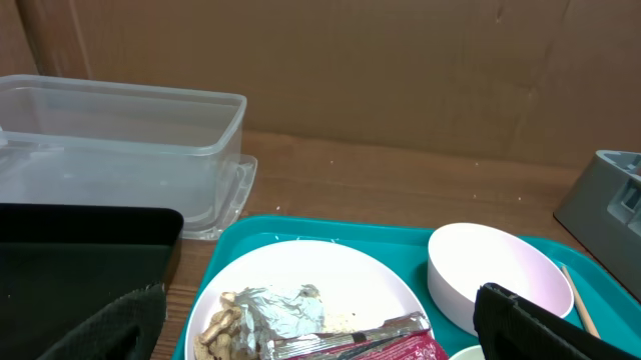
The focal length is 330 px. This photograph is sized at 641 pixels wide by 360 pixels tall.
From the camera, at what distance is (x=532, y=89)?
21.96 inches

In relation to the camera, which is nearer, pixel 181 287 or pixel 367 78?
pixel 181 287

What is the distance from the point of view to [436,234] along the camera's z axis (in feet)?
1.040

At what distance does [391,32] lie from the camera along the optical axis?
20.75 inches

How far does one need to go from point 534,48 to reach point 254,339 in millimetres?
596

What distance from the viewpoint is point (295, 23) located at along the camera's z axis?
0.530 m

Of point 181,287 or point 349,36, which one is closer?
point 181,287

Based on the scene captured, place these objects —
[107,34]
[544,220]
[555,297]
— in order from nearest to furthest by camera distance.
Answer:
[555,297] < [544,220] < [107,34]

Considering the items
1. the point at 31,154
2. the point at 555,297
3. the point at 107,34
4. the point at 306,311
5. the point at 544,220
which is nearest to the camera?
the point at 306,311

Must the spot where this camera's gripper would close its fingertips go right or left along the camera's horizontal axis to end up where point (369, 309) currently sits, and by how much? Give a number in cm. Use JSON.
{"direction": "right", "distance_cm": 4.3}

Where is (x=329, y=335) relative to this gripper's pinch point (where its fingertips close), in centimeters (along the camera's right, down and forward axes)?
(0.6, 6.5, 11.2)

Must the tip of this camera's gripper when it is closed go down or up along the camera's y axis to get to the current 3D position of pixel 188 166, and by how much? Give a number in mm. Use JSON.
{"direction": "up", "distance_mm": 47}

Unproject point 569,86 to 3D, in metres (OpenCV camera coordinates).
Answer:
(0.425, -0.162, 0.552)

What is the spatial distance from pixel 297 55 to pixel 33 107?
391 mm

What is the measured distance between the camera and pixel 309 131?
620mm

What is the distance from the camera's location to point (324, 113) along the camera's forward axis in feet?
1.974

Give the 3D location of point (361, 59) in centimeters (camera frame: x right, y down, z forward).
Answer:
(6.7, -20.6, 55.1)

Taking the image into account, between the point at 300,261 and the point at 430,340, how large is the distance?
0.139m

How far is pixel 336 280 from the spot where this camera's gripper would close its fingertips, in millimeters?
226

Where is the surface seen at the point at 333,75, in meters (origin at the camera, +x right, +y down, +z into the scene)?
(0.020, -0.184, 0.567)

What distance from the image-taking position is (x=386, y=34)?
1.736ft

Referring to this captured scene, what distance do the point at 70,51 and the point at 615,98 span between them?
0.964 m

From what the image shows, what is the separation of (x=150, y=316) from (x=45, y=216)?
0.309 meters

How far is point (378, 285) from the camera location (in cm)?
30.4

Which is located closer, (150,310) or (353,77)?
(150,310)

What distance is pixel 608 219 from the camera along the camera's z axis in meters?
0.386

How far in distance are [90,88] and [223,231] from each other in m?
0.288
